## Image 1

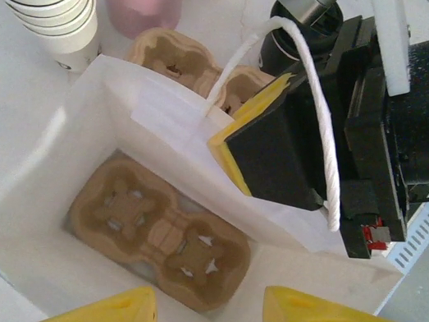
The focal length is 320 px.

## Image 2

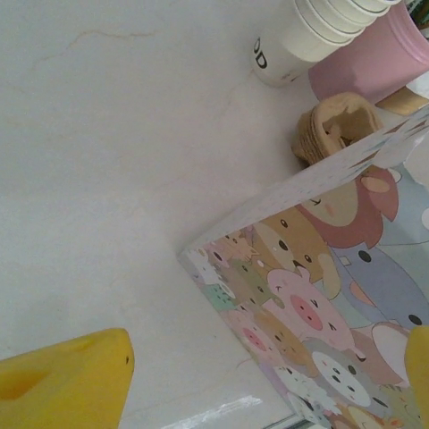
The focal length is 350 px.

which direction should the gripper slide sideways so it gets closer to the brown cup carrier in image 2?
Right.
